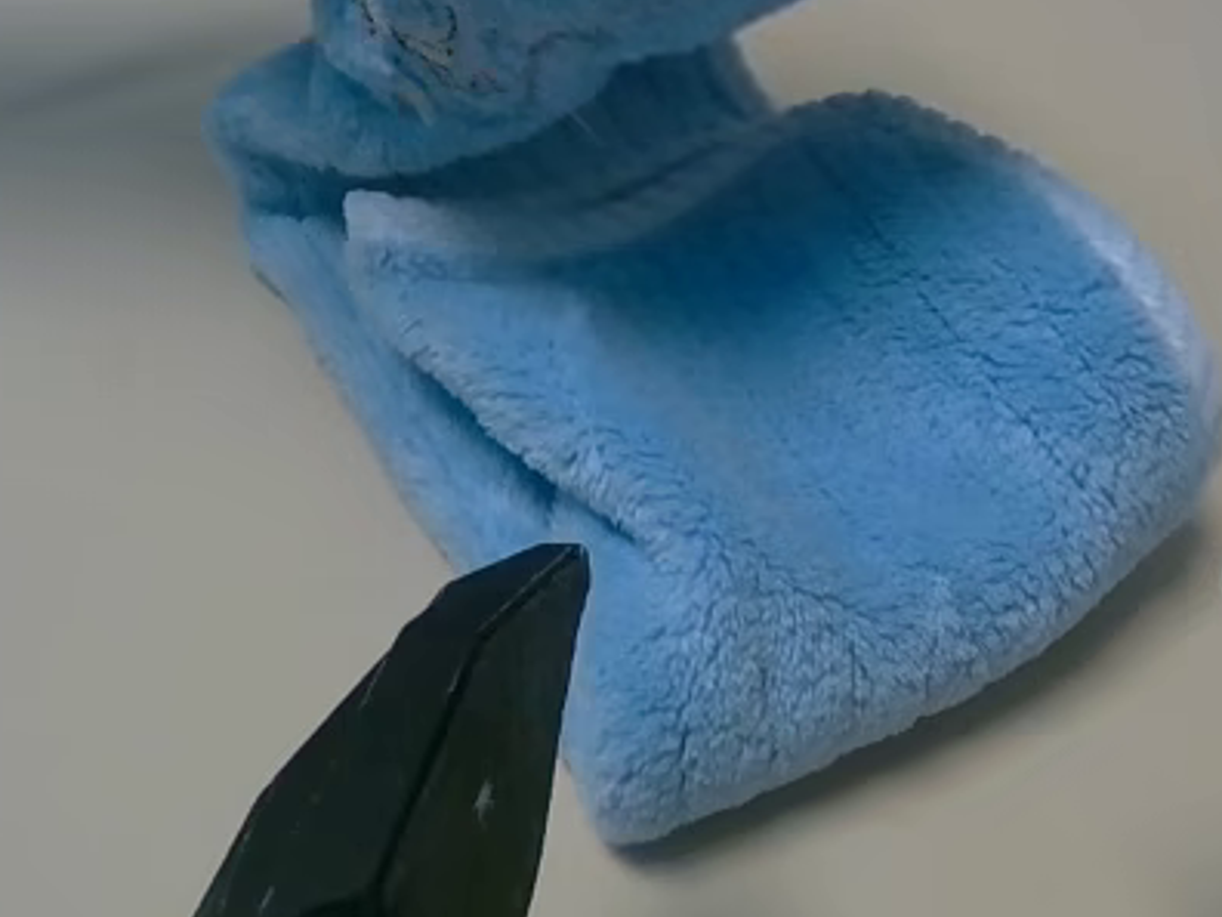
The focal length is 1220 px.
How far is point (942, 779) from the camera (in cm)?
18.3
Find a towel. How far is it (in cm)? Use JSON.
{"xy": [859, 396], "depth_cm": 20.2}
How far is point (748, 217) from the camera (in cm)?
22.5
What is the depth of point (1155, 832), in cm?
18.2
